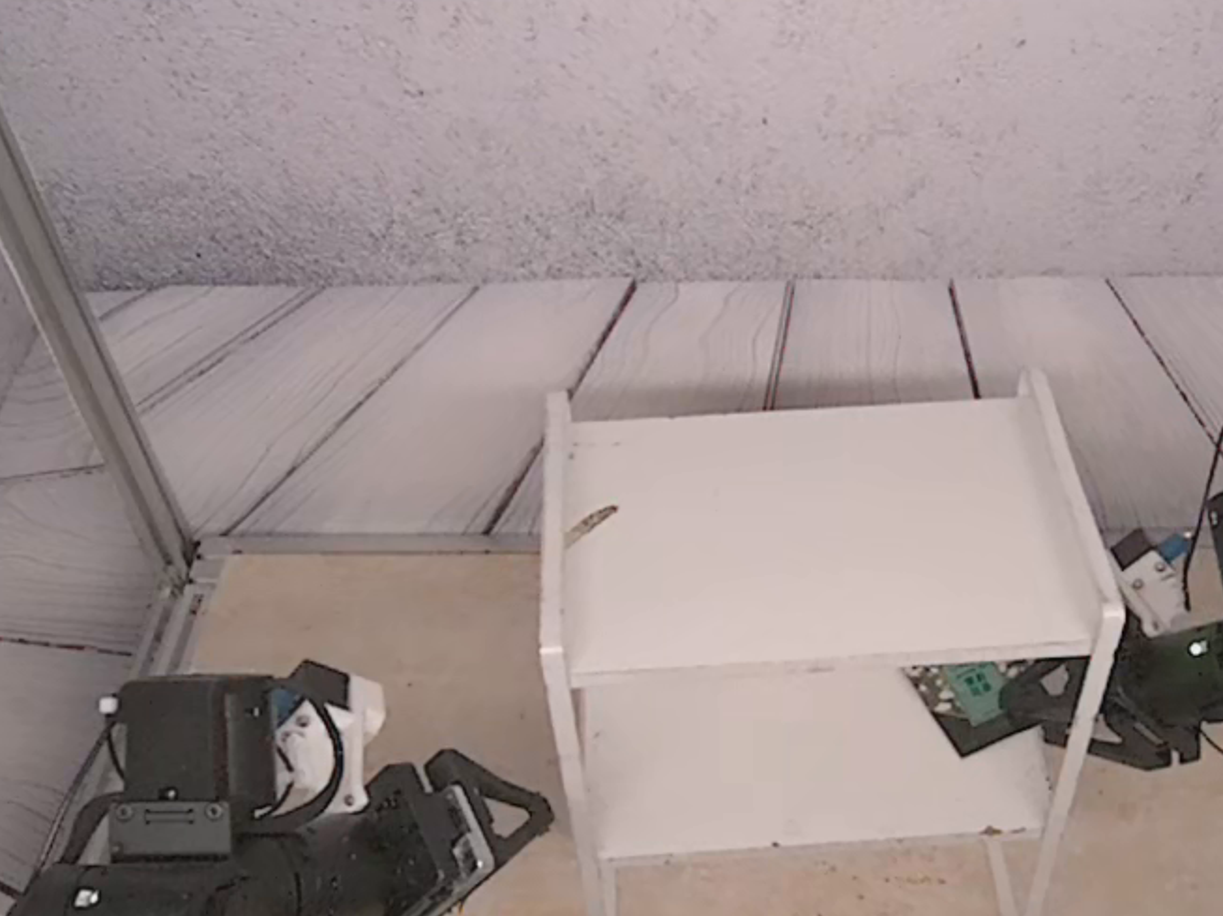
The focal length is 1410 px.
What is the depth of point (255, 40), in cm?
94.0
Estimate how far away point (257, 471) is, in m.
1.222
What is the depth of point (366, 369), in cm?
114.5
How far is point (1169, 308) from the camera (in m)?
1.107
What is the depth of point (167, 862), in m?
0.583
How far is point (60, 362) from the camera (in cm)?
109.2
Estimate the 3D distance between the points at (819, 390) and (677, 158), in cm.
23.1
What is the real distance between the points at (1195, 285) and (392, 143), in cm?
60.7
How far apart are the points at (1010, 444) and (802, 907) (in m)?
0.371
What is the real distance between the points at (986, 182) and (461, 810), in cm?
61.9
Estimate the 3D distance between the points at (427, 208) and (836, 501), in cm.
44.3
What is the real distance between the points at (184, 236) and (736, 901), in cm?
63.9
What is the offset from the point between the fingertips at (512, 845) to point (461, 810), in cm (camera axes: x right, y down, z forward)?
-0.8, -3.0, -8.8
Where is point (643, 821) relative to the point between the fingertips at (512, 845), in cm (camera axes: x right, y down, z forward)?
6.2, -0.1, 10.0
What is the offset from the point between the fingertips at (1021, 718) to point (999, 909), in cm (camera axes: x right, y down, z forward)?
-0.5, 13.8, 6.2
